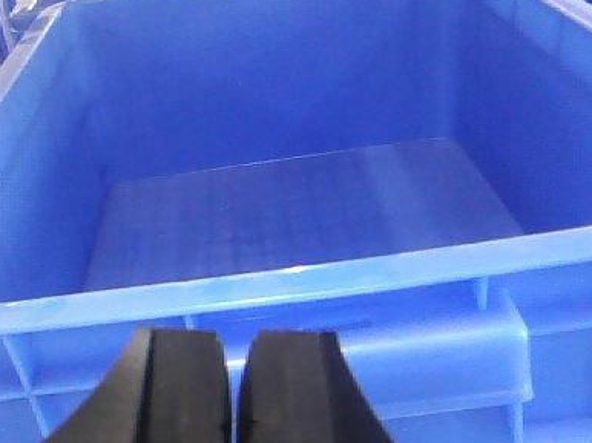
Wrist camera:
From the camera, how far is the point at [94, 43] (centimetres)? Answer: 58.2 cm
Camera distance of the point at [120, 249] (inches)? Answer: 21.5 in
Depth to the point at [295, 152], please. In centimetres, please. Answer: 64.1 cm
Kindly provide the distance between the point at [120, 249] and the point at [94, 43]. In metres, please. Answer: 0.167 m
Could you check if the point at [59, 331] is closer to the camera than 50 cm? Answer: yes
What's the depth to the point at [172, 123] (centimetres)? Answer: 61.8 cm
